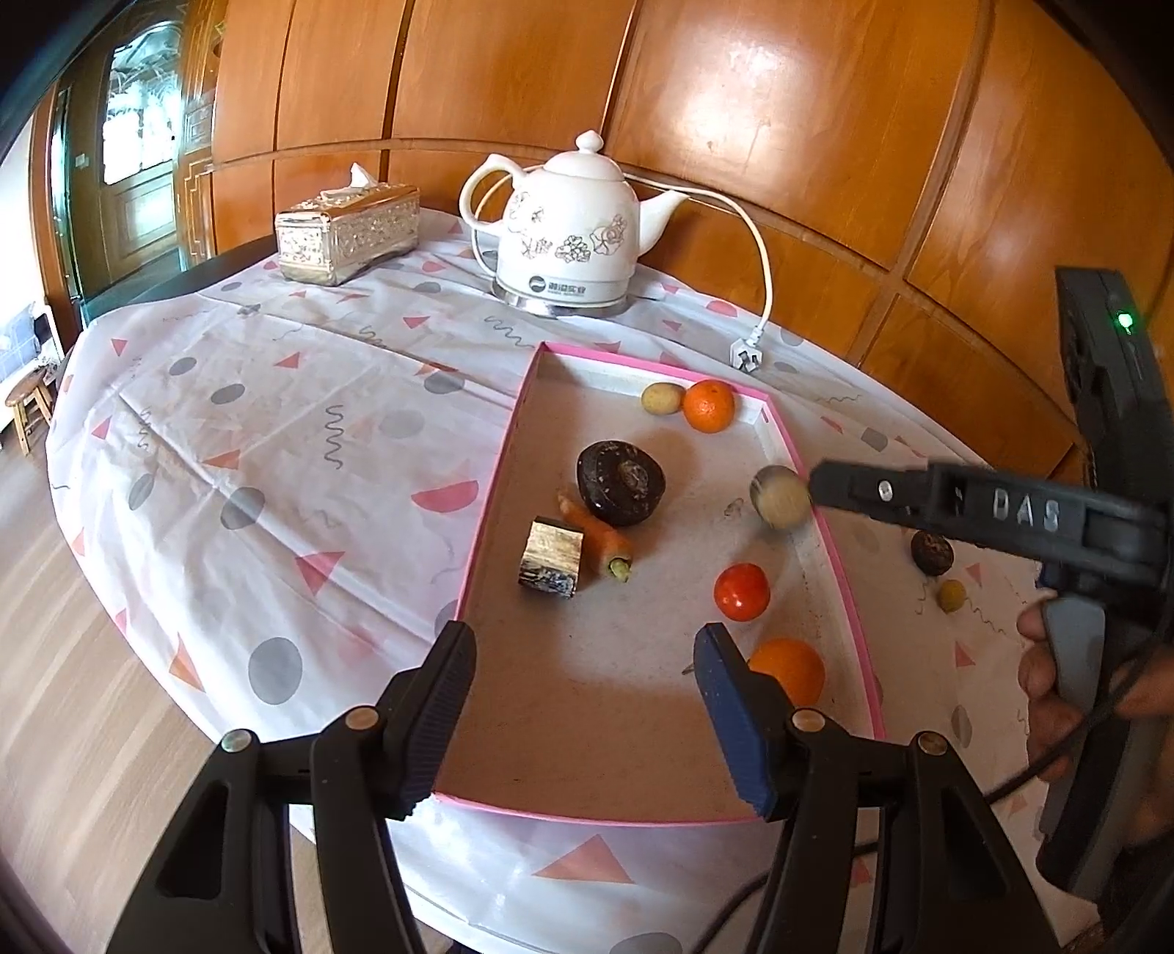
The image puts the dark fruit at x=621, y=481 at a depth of 231 millimeters.
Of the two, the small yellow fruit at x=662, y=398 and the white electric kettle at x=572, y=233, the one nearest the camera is the small yellow fruit.
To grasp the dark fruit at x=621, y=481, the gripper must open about 48 millimeters.
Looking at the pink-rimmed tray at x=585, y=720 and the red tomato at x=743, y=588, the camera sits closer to the pink-rimmed tray.
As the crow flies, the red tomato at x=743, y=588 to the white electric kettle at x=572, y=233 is 347 millimeters.
